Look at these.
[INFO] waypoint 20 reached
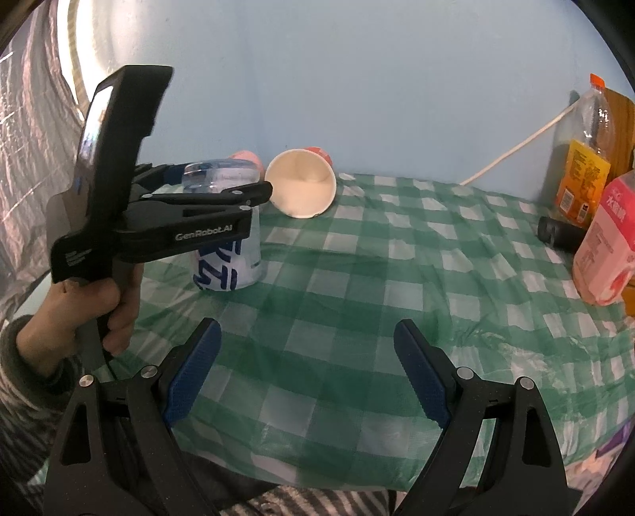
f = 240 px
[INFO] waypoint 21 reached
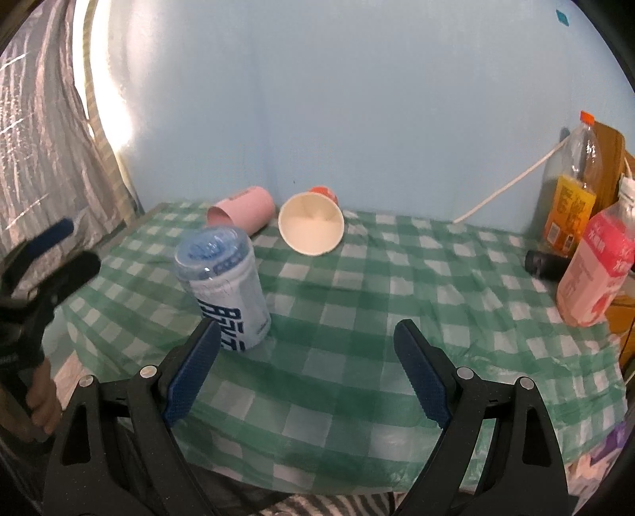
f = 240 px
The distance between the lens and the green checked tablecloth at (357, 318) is 247 millimetres.
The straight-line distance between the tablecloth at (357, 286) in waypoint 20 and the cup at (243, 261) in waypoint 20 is 103 millimetres.
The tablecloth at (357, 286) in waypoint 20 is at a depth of 219 millimetres.
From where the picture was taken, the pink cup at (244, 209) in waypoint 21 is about 350 millimetres away.
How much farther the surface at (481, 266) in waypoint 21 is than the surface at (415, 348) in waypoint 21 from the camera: 199 millimetres.
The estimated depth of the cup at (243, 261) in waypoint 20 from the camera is 193 millimetres.
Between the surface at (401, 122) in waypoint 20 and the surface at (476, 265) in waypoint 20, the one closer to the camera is the surface at (476, 265) in waypoint 20.
